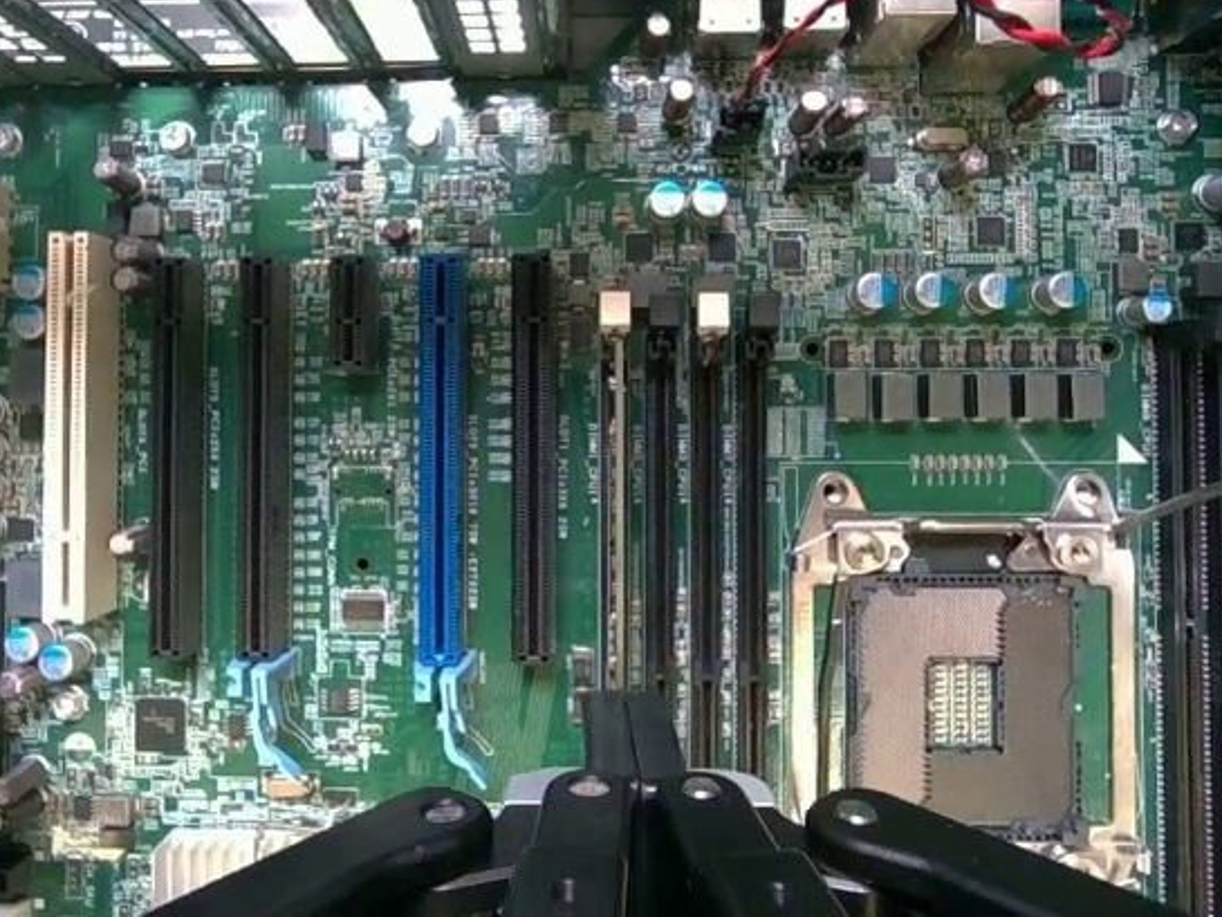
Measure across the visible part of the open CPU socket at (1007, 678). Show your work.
True size ≈ 7.7 cm
Edge pixels: (790, 678), (1135, 678)
Apparent size = 1135 - 790 = 345 px
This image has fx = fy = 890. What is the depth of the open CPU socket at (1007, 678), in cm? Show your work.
Depth = focal length × true size / apparent size = 890 × 7.7 / 345 = 19.9 cm
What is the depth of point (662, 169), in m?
0.204
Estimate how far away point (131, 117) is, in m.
0.208
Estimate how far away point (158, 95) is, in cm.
20.8
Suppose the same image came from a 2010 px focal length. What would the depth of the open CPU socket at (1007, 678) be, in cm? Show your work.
Depth = focal length × true size / apparent size = 2010 × 7.7 / 345 = 44.9 cm
